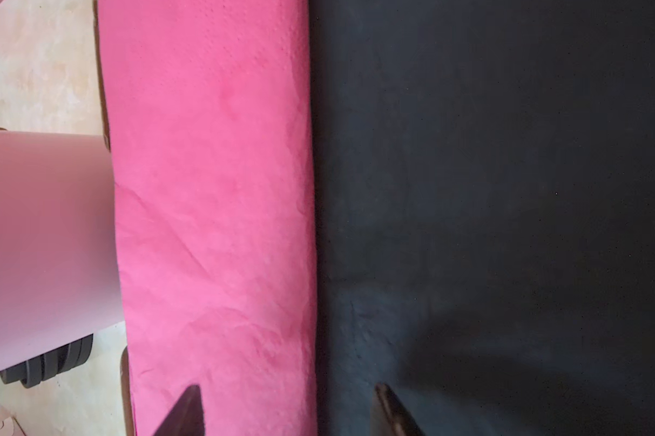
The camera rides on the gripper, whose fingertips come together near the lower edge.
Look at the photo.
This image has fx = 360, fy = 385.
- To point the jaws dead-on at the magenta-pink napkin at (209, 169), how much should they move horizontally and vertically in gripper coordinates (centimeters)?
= left 2.5, up 4.2
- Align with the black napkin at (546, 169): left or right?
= right
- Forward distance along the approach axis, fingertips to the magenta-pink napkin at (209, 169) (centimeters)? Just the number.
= 5.2
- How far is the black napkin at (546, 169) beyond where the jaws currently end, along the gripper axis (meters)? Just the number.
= 0.010
